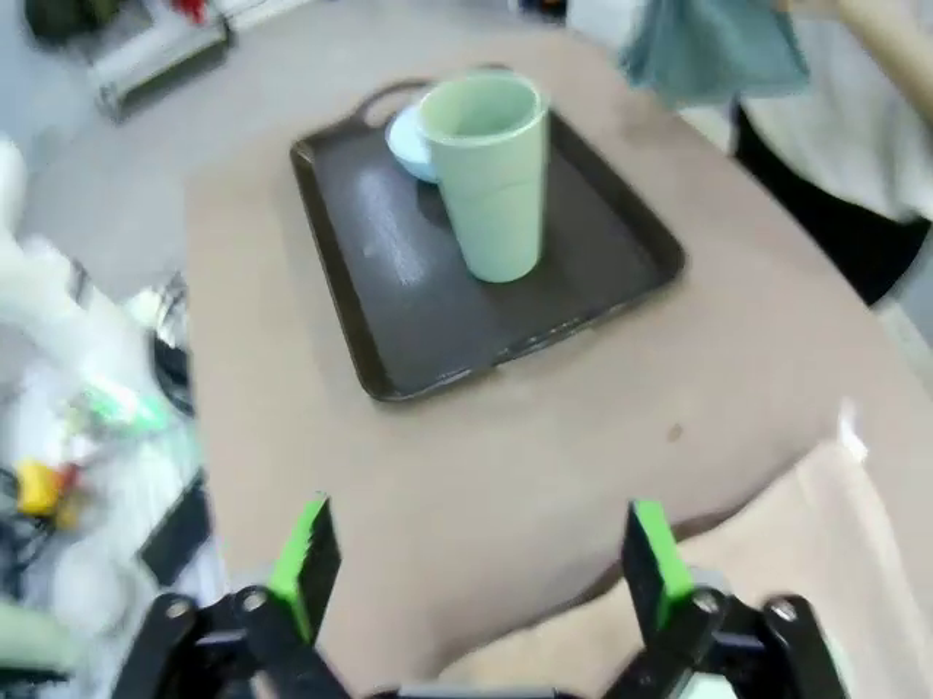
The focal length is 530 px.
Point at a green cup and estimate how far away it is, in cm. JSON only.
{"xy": [484, 117], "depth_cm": 34.9}
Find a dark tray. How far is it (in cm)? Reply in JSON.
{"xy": [426, 326], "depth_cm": 42.9}
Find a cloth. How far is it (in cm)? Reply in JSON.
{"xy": [814, 538], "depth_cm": 29.3}
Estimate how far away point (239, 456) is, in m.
0.403
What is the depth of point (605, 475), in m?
0.356
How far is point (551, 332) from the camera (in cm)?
40.6
